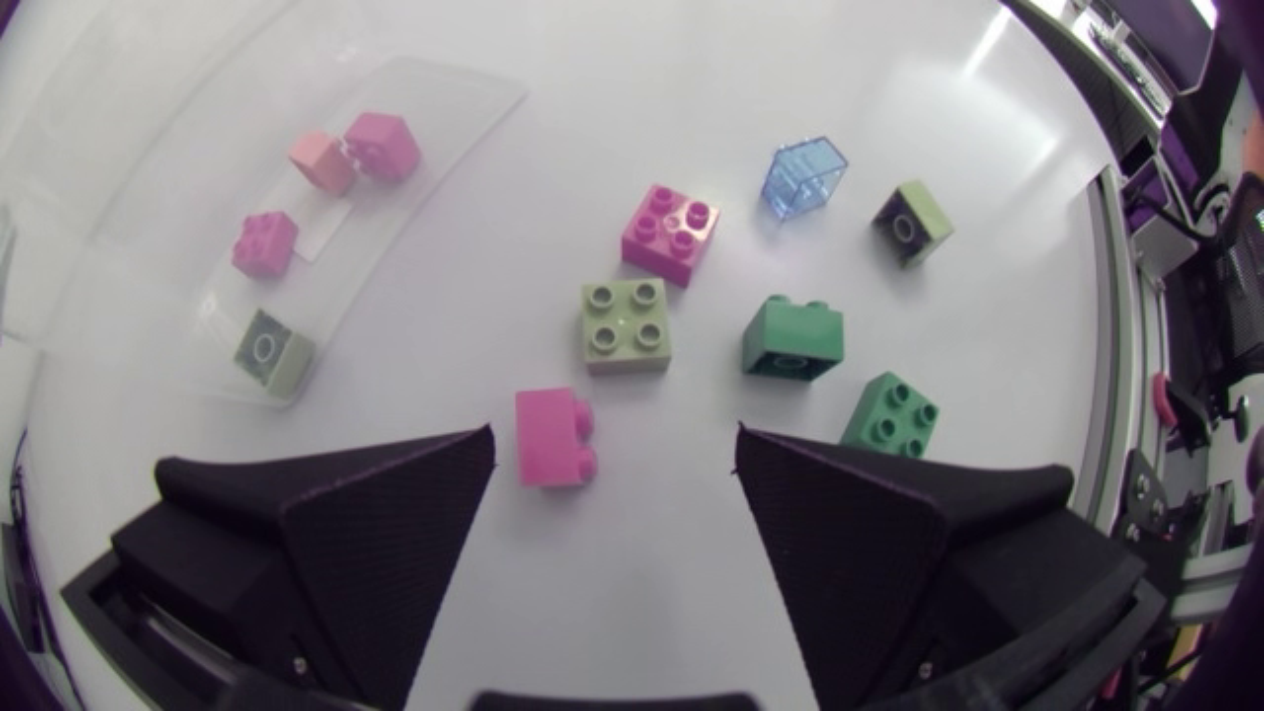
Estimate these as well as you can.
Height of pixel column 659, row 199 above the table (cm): 2.2
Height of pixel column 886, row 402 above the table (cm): 1.9
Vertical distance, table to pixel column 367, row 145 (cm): 2.8
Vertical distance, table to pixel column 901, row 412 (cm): 1.9
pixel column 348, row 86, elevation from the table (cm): 0.0
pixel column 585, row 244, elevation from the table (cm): 0.0
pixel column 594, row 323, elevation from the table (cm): 1.9
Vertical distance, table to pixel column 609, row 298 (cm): 2.0
